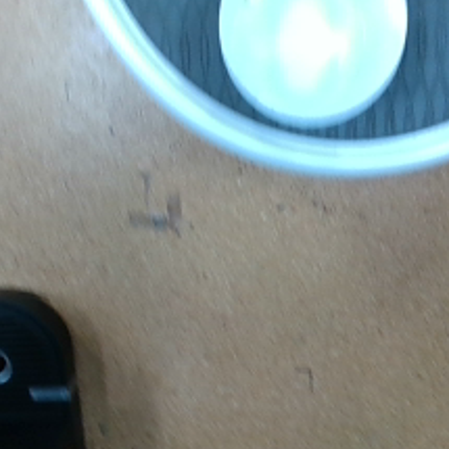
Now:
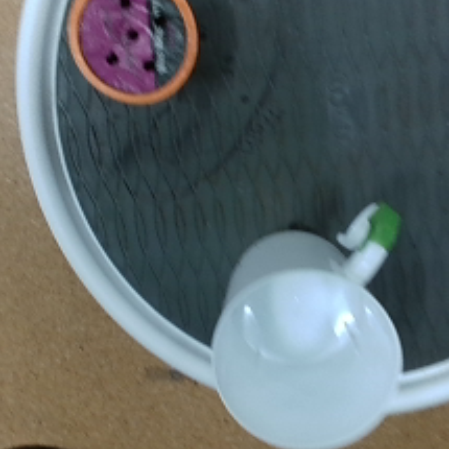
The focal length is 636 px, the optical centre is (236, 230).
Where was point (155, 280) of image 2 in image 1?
[160, 21]
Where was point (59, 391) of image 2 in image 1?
[39, 230]
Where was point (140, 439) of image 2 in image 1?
[117, 288]
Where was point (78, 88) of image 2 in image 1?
out of view
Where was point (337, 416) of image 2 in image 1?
[338, 94]
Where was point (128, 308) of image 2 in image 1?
[130, 42]
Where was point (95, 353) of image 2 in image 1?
[79, 193]
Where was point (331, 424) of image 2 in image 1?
[331, 101]
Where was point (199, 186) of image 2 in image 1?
out of view
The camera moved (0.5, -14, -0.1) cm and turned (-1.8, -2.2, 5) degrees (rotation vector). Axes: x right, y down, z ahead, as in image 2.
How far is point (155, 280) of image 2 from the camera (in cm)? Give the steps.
In image 1: (160, 21)
Lens distortion: small
Corrected for the turn = (160, 21) rotated by (1.8, 2.2, -5) degrees = (165, 6)
Parallax in y = 6 − 280 = -274 px
Pixels from centre = 6 − 230 = -224 px
Depth = (focal length × move down − pixels from centre × move ahead) / parallax = (636 × (-14) − (-224) × (-0.1)) / (-274) = (-8904 − 22.4) / (-274) = -8926.4 / (-274) = 32.6 cm
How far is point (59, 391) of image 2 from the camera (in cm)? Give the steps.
In image 1: (39, 230)
Lens distortion: small
Corrected for the turn = (39, 230) rotated by (1.8, 2.2, -5) degrees = (65, 226)
Parallax in y = 226 − 391 = -165 px
Pixels from centre = 226 − 230 = -4 px
Depth = (focal length × move down − pixels from centre × move ahead) / parallax = (636 × (-14) − (-4) × (-0.1)) / (-165) = (-8904 − 0.4) / (-165) = -8904.4 / (-165) = 54.0 cm
